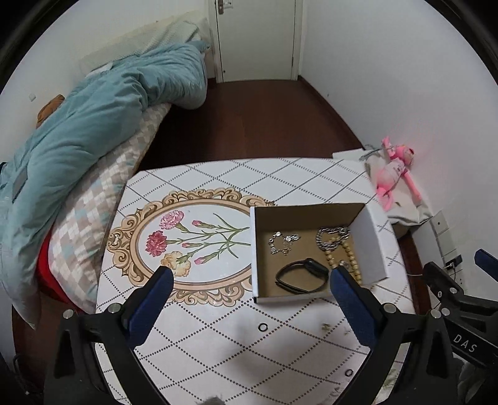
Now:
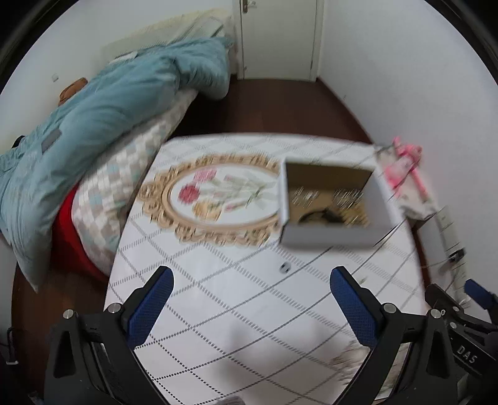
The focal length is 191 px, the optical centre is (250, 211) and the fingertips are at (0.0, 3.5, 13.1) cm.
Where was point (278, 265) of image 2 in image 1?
[256, 324]
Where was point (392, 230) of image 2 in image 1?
[384, 278]
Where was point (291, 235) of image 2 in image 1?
[265, 300]
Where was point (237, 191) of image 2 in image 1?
[208, 238]
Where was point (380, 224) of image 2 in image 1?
[370, 268]
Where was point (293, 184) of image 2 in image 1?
[267, 230]
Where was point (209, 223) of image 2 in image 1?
[179, 280]
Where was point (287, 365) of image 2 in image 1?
out of view
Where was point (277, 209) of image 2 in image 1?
[252, 259]
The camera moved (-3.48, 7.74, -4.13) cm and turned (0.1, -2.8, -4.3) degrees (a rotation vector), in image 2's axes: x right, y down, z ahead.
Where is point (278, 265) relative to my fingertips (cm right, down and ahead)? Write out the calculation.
In image 1: (256, 324)
Lens distortion: too large to triangulate
Depth by eye: about 27.3 cm
Right of the camera: about 4.1 cm
Down from the camera: about 8.0 cm
Offset = (right, down, depth) - fingertips = (4.1, 8.0, 27.3) - (0.0, 3.5, 13.1) = (4.1, 4.5, 14.2) cm
Between the fingers? no
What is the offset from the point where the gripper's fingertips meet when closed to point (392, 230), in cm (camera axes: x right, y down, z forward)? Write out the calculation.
In image 1: (384, 278)
Lens distortion: too large to triangulate
Depth by eye: about 23.3 cm
Right of the camera: about 21.6 cm
Down from the camera: about 2.8 cm
Offset = (right, down, depth) - fingertips = (21.6, 2.8, 23.3) - (0.0, 3.5, 13.1) = (21.6, -0.7, 10.2) cm
Between the fingers? no
